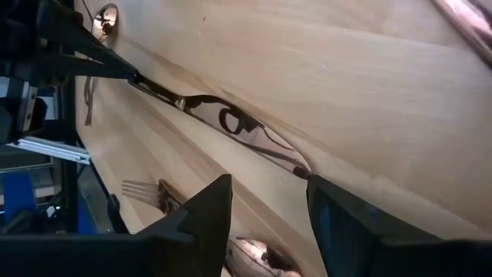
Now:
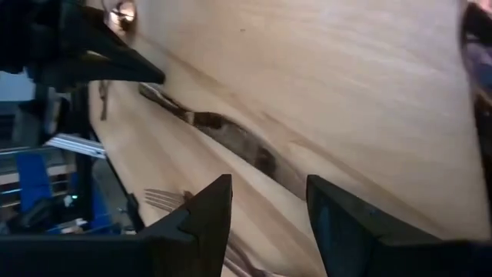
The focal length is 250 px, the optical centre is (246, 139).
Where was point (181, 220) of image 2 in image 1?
on the gripper
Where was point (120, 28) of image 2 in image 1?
[103, 32]
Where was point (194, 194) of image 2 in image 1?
[171, 184]
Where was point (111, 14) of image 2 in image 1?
[95, 20]
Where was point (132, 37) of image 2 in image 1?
[114, 41]
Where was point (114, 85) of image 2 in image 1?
[99, 90]
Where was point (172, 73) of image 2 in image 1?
[149, 68]
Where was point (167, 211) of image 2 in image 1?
[143, 203]
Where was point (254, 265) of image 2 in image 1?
hidden
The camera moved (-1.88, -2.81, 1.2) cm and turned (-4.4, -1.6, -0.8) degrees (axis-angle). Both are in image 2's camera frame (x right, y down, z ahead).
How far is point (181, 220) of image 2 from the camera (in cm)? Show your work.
In image 1: it moves with the camera, so can't triangulate
Depth by eye ≈ 6.4 cm
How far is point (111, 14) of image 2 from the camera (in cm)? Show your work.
In image 1: (95, 20)
Lens distortion: small
With the camera's turn undone = (95, 20) rotated by (4.4, 1.6, 0.8) degrees = (100, -4)
Parallax in y = -4 − 14 = -18 px
Pixels from centre = -4 − 139 = -143 px
Depth = (focal length × move down − pixels from centre × move ahead) ÷ parallax = (250 × (-2.81) − (-143) × 1.2) ÷ (-18) = (-702.5 − (-171.6)) ÷ (-18) = -530.9 ÷ (-18) = 29.5 cm
